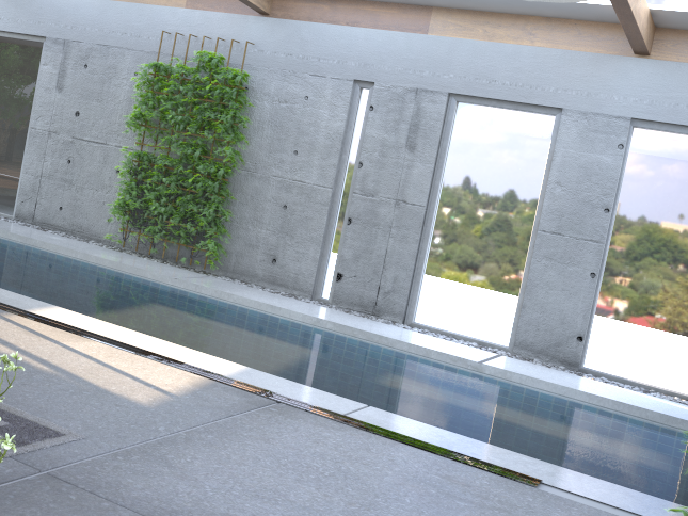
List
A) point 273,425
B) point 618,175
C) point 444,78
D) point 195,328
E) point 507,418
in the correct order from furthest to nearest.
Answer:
point 444,78 → point 618,175 → point 195,328 → point 507,418 → point 273,425

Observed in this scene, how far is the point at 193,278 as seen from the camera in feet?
33.9

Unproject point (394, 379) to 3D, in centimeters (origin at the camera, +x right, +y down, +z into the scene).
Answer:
(39, 96, 766)

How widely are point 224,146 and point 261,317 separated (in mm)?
2645

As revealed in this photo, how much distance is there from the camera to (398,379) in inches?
303

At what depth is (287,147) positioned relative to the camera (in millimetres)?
10666

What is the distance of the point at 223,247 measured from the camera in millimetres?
10856

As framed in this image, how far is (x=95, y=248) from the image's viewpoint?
1114 centimetres

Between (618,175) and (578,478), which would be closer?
(578,478)

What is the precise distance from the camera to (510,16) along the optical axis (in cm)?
974

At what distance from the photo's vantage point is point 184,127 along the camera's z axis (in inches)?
432

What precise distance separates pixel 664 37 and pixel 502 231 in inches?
94.1

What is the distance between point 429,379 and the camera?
796 cm

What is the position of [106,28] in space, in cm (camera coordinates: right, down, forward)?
(-302, -292, 1171)

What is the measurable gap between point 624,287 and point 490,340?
141 cm

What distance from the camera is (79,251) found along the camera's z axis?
10.7m

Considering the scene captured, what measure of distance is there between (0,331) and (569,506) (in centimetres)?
373

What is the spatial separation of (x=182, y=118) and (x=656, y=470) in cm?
657

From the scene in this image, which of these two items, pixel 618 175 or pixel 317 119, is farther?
pixel 317 119

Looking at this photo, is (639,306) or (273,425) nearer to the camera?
(273,425)

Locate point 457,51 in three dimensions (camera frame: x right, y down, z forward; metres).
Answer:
(1.17, -2.15, 9.86)

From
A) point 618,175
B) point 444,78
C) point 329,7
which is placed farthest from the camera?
point 329,7

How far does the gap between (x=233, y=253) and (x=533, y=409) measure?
14.8ft
